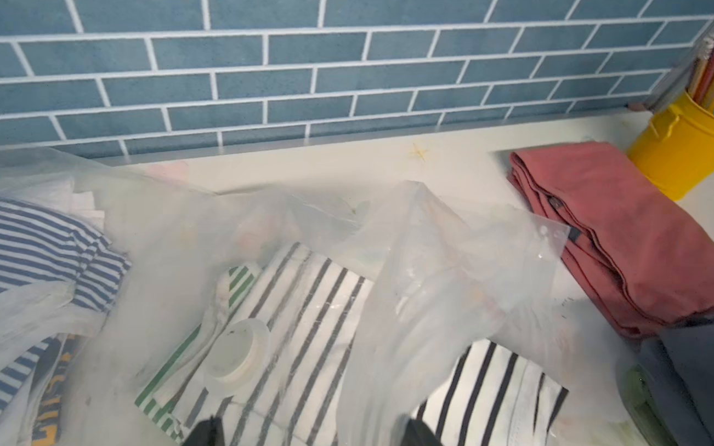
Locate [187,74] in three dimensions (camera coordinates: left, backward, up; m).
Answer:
(0.192, -0.388, 0.157)

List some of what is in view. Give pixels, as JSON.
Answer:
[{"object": "round white valve", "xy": [236, 355]}]

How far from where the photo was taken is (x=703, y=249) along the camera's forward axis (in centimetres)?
46.5

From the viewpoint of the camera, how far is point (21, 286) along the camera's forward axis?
281mm

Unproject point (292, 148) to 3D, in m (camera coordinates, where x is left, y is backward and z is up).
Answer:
(0.088, -0.476, 0.093)

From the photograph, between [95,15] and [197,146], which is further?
[197,146]

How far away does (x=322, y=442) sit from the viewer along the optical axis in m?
0.29

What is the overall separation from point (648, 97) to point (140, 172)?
844mm

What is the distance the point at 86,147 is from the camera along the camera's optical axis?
411mm

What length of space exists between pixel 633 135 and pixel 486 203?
1.079 ft

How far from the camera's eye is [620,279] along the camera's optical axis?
43.5 centimetres

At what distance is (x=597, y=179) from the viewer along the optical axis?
50.0 cm

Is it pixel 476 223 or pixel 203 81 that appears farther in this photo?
pixel 476 223

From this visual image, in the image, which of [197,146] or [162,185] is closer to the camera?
[162,185]

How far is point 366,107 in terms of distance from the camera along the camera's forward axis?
516 mm

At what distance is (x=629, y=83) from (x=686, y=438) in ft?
1.77

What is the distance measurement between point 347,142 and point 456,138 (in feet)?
0.53

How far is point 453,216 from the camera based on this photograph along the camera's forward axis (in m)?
0.46
